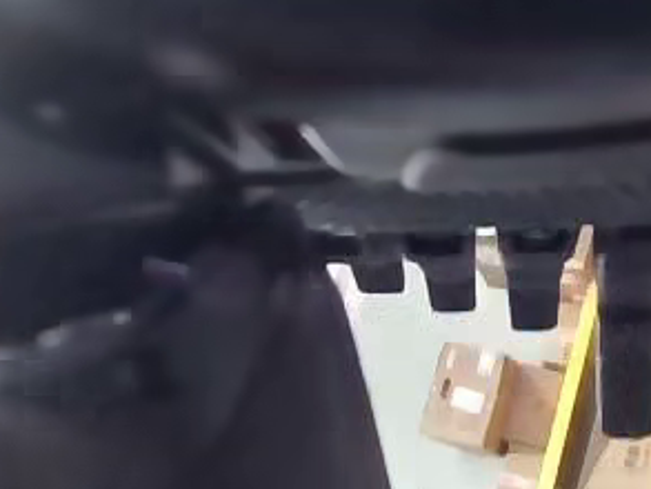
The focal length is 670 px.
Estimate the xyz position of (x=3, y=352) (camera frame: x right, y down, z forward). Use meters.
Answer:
(-0.026, 0.009, 0.059)

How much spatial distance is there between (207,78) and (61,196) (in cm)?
1.8

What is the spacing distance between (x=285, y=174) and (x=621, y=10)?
0.030 metres

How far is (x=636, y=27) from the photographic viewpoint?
0.162 feet

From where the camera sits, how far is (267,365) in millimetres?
61

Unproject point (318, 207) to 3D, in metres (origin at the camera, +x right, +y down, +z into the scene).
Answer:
(0.000, -0.003, 0.067)

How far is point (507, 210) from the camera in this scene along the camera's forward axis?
71mm

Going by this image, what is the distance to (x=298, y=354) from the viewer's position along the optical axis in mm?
63

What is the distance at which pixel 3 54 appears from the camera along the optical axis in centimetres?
5.6

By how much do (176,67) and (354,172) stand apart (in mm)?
17

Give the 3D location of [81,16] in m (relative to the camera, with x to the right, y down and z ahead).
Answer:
(-0.017, -0.015, 0.052)

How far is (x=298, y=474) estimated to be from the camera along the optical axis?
62 mm

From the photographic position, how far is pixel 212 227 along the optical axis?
0.208ft

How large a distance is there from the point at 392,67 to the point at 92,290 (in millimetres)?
33

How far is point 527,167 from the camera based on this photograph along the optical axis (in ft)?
0.198

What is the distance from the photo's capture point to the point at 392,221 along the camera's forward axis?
0.072m
